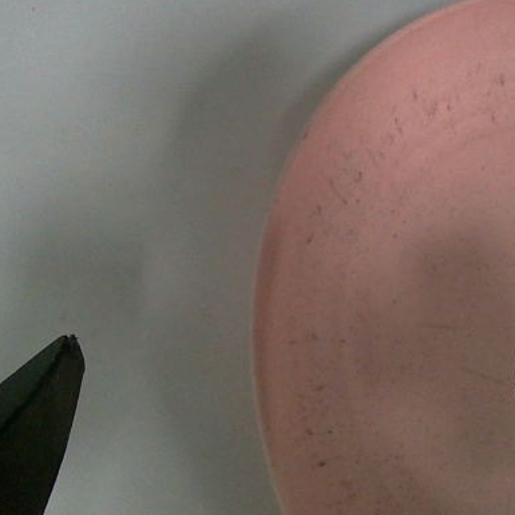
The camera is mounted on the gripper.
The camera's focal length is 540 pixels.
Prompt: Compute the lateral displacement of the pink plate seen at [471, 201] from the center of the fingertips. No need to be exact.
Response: Right 7 centimetres.

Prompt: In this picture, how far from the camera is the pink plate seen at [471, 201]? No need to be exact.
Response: About 18 centimetres.

